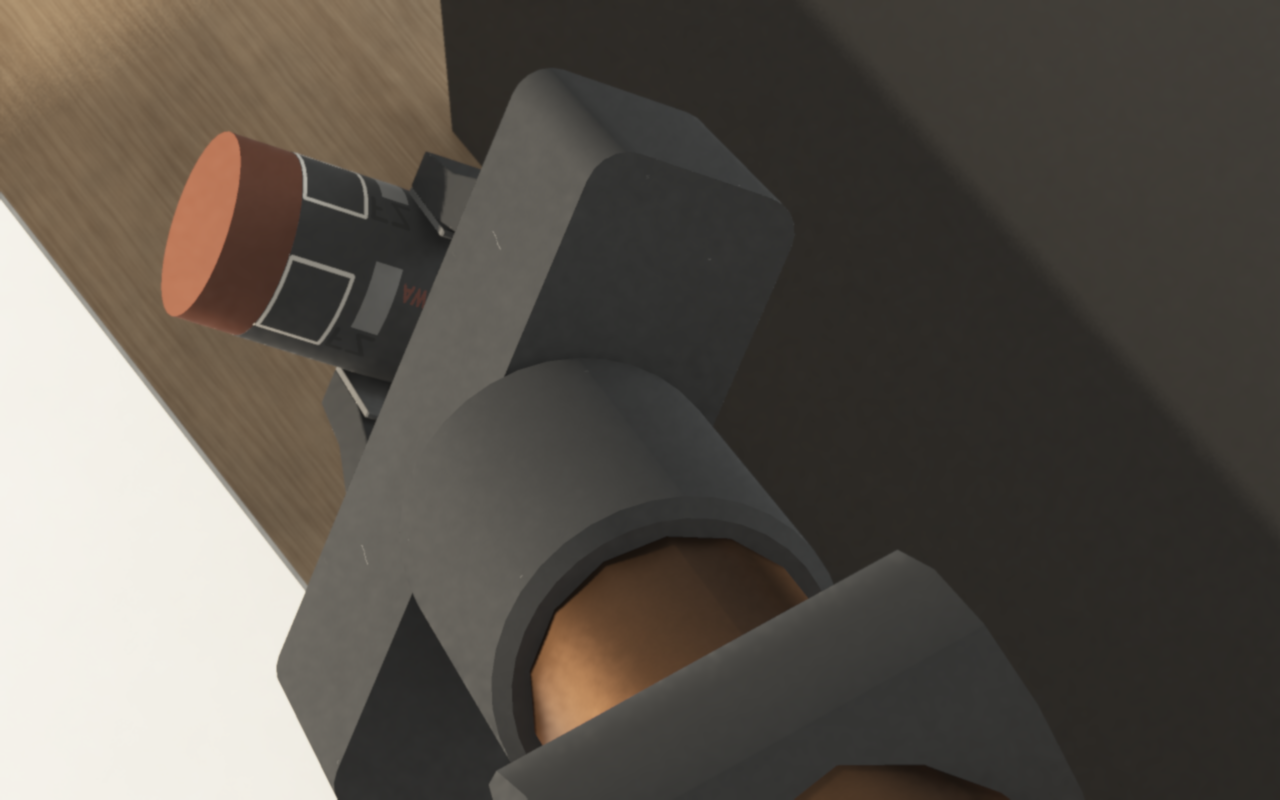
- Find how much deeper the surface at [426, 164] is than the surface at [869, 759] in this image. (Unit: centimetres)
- 26.4 centimetres
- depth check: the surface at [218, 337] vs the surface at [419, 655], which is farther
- the surface at [218, 337]
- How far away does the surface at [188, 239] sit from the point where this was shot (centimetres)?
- 93.0 centimetres
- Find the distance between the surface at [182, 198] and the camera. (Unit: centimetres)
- 94.3 centimetres
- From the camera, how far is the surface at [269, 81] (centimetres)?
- 226.5 centimetres
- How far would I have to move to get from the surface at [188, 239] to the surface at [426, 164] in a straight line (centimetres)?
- 5.6 centimetres
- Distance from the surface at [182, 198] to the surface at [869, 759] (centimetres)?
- 32.6 centimetres
